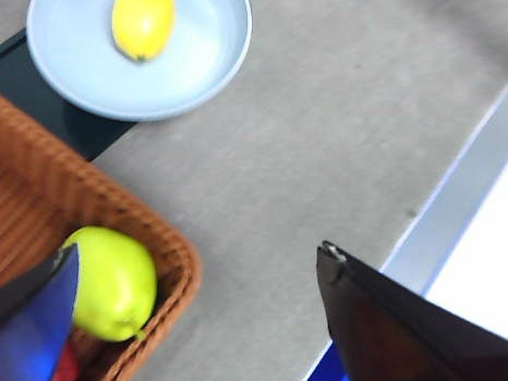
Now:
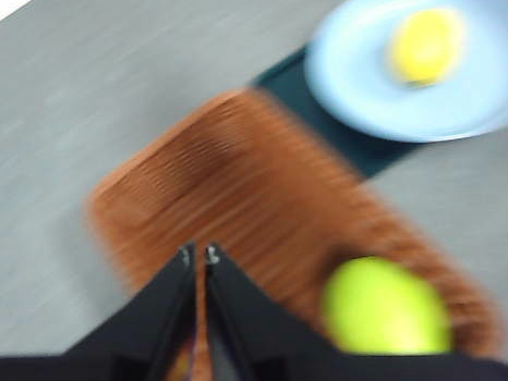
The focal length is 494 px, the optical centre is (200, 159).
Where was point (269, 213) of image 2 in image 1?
[3, 199]
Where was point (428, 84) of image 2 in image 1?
[145, 58]
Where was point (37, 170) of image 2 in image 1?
out of view
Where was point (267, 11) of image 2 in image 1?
out of view
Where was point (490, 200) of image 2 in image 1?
[201, 157]
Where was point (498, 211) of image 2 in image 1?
[208, 166]
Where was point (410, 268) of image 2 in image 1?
[130, 227]
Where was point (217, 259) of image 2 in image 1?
on the gripper
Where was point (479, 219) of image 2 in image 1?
[194, 175]
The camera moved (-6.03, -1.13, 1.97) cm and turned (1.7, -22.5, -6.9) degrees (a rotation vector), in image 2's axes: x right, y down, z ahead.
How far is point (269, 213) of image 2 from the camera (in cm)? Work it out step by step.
Same point in image 1: (3, 199)
Lens distortion: small
Without the rotation = (3, 199) rotated by (-1.7, 22.5, 6.9) degrees = (202, 199)
Disparity in x = 202 - 269 = -67 px
Pixels from centre = 202 - 200 = 2 px
Depth = (focal length × move right - pixels from centre × move ahead) / disparity = (494 × (-6.03) - 2 × 1.97) / (-67) = (-2978.82 - 3.94) / (-67) = -2982.76 / (-67) = 44.5 cm
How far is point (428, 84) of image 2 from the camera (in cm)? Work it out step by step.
Same point in image 1: (145, 58)
Lens distortion: small
Without the rotation = (145, 58) rotated by (-1.7, 22.5, 6.9) degrees = (355, 76)
Disparity in x = 355 - 428 = -73 px
Pixels from centre = 355 - 200 = 155 px
Depth = (focal length × move right - pixels from centre × move ahead) / disparity = (494 × (-6.03) - 155 × 1.97) / (-73) = (-2978.82 - 305.35) / (-73) = -3284.17 / (-73) = 45.0 cm
